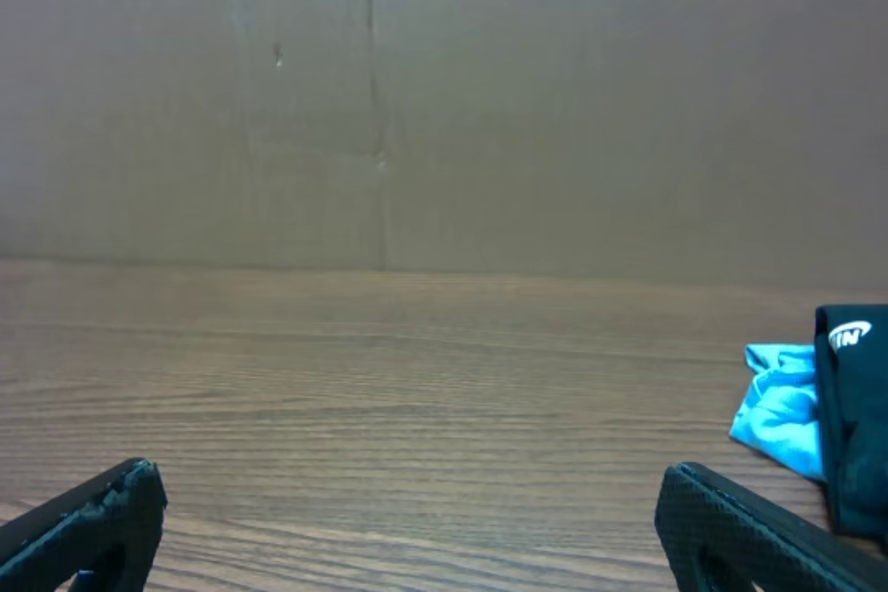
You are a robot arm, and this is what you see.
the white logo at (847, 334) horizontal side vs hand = Right.
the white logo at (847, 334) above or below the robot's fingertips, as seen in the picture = Above.
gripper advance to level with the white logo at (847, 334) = 0.239 m.
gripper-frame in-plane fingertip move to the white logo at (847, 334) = Right by 0.290 m; down by 0.099 m.
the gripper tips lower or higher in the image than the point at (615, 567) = Higher.
